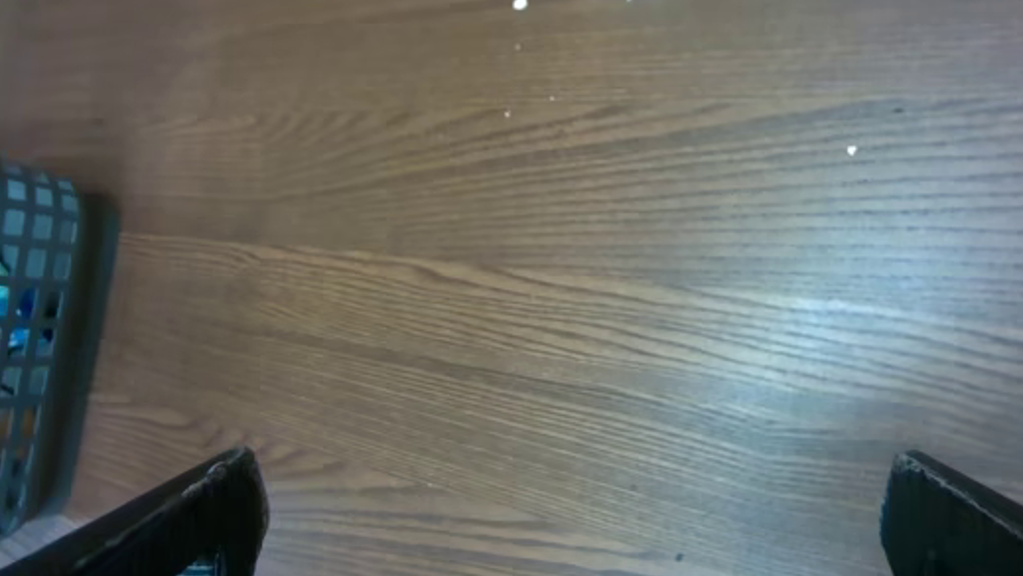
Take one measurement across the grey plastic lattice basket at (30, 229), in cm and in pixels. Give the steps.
Real size ≈ 33.0 cm
Edges: (30, 168), (30, 515)
Size in pixels = 515 − 168 = 347 px
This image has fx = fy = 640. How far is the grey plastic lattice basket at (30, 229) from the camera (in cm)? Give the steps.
Depth = focal length × real size / size in pixels = 640 × 33.0 / 347 = 60.9 cm
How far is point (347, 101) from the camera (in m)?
0.556
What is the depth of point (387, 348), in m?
0.497
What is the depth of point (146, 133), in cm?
67.7
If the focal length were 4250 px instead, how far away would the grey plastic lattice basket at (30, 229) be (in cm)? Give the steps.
Depth = focal length × real size / size in pixels = 4250 × 33.0 / 347 = 404.2 cm
